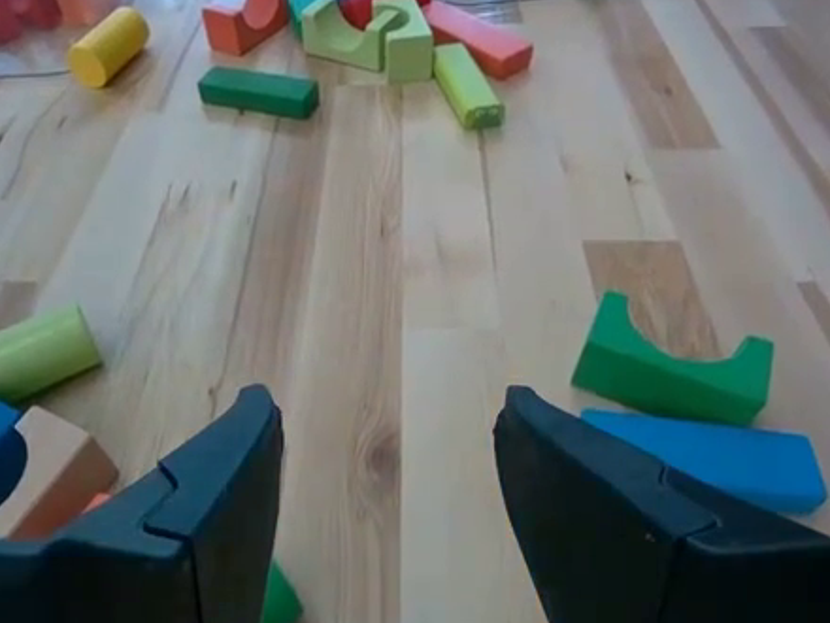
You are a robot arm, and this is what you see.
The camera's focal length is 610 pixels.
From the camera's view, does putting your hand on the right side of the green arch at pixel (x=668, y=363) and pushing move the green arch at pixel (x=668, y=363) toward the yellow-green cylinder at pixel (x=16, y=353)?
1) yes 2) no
1
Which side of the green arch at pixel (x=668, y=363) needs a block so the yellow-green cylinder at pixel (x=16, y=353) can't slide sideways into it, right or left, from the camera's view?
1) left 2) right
1
